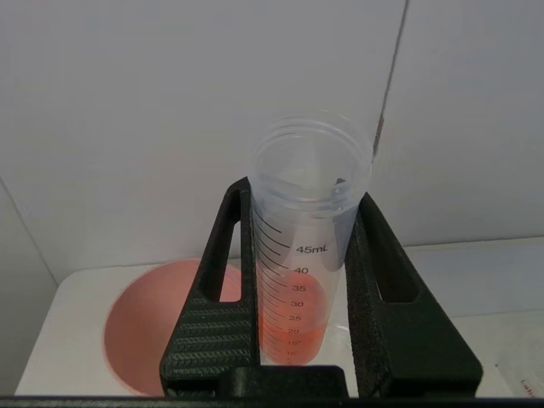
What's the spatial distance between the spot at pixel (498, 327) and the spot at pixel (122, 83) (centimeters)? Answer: 47.6 centimeters.
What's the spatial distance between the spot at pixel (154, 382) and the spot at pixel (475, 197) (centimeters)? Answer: 44.3 centimeters.
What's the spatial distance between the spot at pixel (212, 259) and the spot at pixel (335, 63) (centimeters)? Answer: 30.2 centimeters.
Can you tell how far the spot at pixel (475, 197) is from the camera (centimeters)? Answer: 48.4 centimeters.
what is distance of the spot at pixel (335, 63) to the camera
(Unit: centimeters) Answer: 34.6 centimeters.
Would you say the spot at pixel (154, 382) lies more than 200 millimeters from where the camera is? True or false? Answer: True.
